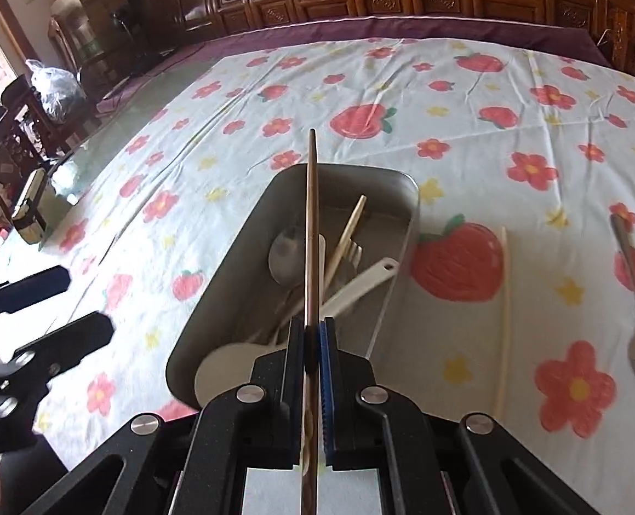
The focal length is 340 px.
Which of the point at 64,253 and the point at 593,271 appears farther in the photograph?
the point at 64,253

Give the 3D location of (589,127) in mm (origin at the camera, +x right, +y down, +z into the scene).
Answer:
(339, -157, 292)

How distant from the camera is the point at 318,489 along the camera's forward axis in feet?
0.583

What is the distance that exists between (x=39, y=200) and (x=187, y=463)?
2.184 feet

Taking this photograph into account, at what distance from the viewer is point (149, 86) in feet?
2.542

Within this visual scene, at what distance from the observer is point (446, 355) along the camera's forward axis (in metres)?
0.210

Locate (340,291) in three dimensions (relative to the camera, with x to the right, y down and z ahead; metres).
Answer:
(0.015, 0.023, 0.227)

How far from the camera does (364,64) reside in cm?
48.7

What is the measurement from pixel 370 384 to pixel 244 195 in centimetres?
30.2

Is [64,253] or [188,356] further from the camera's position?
[64,253]

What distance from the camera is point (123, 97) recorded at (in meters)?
1.146

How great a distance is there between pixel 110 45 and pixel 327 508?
2.045 meters

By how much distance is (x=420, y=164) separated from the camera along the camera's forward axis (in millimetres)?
319

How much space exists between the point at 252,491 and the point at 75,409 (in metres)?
0.207

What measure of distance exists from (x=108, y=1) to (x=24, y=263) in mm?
1711

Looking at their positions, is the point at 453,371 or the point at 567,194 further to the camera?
the point at 567,194

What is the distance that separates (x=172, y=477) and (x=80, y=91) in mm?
1975

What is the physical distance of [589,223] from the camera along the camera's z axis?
0.750ft

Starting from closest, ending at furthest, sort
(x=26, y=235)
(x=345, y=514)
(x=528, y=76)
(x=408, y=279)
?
(x=345, y=514)
(x=408, y=279)
(x=528, y=76)
(x=26, y=235)

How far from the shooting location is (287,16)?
45.11 inches

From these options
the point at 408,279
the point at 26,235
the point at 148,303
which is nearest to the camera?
the point at 408,279

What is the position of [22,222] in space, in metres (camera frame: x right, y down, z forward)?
(-0.508, -0.055, 0.414)

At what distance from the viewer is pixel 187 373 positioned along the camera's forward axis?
205 mm
